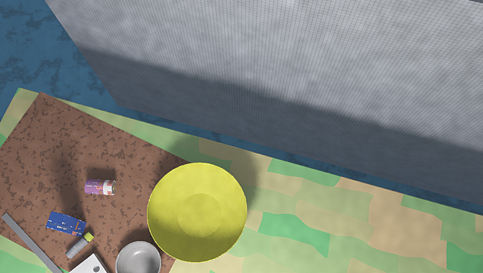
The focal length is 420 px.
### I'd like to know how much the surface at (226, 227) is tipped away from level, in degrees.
29°

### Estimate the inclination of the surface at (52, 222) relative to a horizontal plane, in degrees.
0°

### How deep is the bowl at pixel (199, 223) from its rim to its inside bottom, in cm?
6 centimeters

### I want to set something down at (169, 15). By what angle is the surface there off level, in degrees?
90°

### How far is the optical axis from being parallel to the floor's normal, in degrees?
20°

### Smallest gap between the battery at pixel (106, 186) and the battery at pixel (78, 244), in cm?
8 centimeters

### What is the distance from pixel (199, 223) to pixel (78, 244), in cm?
26 centimeters

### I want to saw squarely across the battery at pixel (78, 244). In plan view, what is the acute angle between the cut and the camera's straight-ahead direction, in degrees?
46°

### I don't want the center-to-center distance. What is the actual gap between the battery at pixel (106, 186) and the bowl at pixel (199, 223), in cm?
10 centimeters

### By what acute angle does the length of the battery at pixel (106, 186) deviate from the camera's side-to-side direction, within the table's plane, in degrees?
4°

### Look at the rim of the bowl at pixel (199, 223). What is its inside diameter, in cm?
21 centimeters

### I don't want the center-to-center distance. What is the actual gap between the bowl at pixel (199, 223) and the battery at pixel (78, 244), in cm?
14 centimeters

